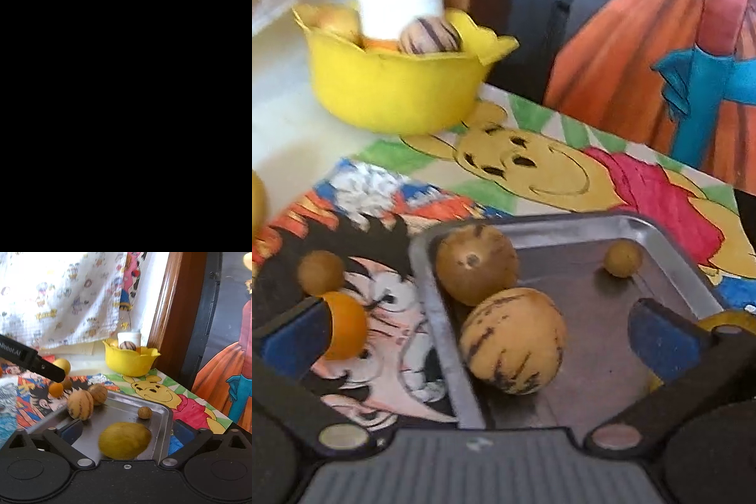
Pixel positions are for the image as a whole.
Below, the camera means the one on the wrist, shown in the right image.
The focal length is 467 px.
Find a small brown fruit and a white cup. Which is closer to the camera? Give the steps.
Small brown fruit: pixel (622, 259), depth: about 31.4 cm
White cup: pixel (401, 1), depth: about 37.5 cm
Depths: 31.4 < 37.5
Closer: small brown fruit
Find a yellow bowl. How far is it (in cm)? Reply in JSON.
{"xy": [395, 83], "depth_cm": 38.1}
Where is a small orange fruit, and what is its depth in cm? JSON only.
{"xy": [345, 325], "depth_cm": 21.4}
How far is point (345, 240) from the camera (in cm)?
30.4
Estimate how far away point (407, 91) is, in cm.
38.8
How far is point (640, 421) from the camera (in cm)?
6.2
